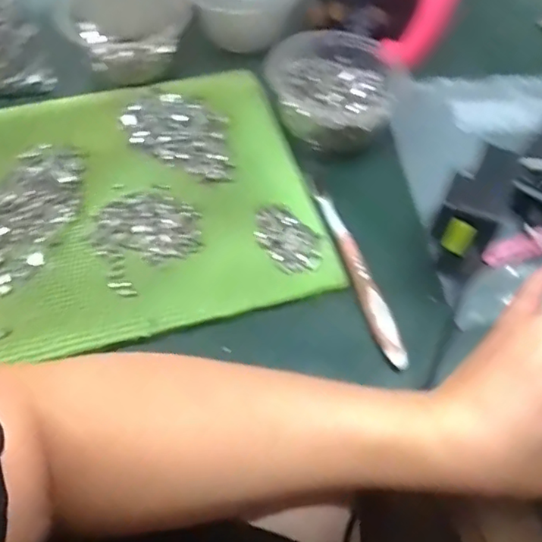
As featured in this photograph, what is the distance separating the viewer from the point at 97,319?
38.5 centimetres

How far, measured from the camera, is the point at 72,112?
51.3 cm

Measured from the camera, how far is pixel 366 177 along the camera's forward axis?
0.496m

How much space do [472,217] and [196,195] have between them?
0.697 feet

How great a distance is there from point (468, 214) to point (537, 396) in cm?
16.4

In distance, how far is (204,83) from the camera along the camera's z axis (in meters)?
0.535

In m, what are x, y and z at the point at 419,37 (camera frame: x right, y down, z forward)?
(0.131, -0.207, 0.496)

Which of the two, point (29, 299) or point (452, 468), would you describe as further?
point (29, 299)

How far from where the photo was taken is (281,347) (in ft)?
1.301

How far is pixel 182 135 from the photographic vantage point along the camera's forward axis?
48.9 centimetres

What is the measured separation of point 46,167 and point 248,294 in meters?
0.204

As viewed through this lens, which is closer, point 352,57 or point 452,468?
point 452,468

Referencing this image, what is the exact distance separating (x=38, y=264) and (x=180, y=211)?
0.112 metres

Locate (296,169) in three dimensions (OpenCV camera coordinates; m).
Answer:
(0.021, -0.087, 0.481)

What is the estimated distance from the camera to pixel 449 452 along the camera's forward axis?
0.859ft

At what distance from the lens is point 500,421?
0.255m

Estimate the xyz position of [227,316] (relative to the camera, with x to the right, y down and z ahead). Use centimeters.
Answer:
(-3.1, 3.2, 39.7)

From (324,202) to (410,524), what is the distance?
795 millimetres

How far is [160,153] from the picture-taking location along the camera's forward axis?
18.82 inches

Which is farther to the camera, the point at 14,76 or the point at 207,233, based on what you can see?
the point at 14,76

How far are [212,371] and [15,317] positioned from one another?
6.99 inches

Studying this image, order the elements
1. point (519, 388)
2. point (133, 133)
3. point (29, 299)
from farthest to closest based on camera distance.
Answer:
point (133, 133) → point (29, 299) → point (519, 388)

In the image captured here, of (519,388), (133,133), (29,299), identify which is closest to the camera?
(519,388)
